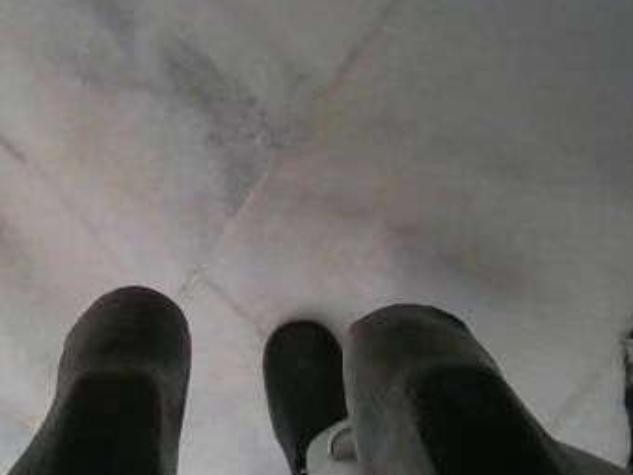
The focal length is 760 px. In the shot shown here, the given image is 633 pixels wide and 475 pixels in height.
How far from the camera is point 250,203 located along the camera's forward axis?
0.631 metres

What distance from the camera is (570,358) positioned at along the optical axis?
0.652 m

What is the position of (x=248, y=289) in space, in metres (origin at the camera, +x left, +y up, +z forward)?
(0.057, -0.044, 0.630)

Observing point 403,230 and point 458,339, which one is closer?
point 458,339

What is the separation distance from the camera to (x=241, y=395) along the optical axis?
62.8 centimetres

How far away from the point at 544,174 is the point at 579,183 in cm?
3.0

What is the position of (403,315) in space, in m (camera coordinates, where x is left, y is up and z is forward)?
(-0.011, -0.010, 0.101)

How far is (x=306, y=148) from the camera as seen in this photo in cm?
63.6

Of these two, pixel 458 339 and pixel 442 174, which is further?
pixel 442 174

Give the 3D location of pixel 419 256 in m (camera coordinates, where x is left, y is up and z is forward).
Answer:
(-0.083, -0.016, 0.642)

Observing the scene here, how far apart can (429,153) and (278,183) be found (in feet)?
0.411

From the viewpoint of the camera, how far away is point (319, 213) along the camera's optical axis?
0.636m

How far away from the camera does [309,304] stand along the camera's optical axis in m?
0.634

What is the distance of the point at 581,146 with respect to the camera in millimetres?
655

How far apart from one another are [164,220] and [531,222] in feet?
0.988

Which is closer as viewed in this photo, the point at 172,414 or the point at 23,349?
the point at 172,414

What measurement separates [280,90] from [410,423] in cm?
57.9

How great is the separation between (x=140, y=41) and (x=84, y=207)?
5.70 inches

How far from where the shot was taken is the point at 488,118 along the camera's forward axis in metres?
0.649

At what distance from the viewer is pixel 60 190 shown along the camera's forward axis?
0.619m

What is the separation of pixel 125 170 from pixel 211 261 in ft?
0.343
